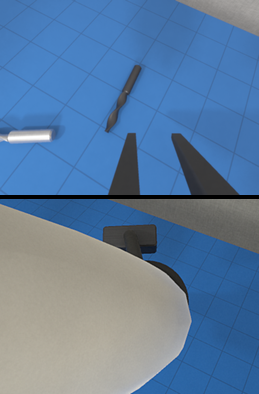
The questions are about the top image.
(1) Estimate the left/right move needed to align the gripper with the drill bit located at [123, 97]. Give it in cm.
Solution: Left: 2.4 cm
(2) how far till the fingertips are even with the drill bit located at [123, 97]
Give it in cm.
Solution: Around 5.6 cm
